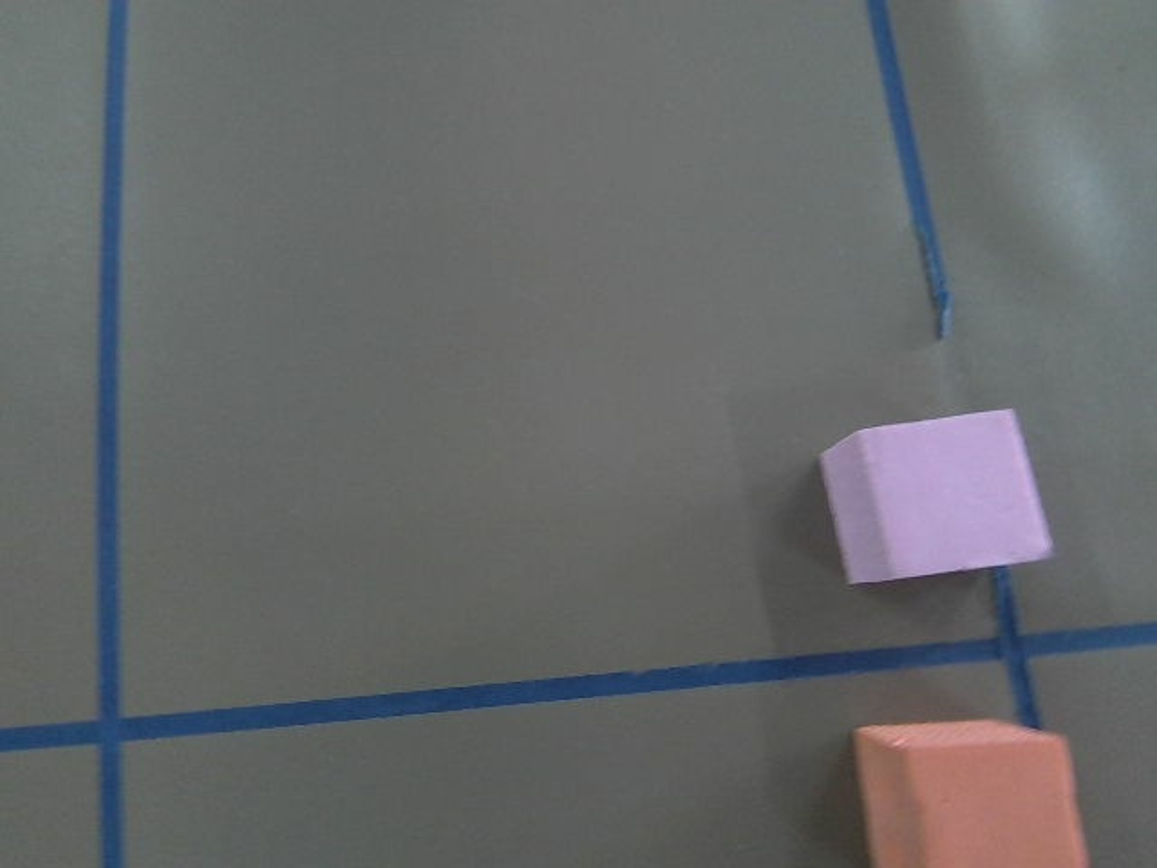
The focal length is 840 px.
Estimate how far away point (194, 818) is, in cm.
36.1
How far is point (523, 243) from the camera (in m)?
0.411
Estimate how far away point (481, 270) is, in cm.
40.8
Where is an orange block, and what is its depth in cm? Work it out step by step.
Location: (966, 794)
Endpoints: (861, 793), (1074, 793)
Span in the image = 1074 - 861 = 213 px
True span ≈ 8.1 cm
Distance = focal length · true span / span in the image = 840 · 8.1 / 213 = 31.9 cm
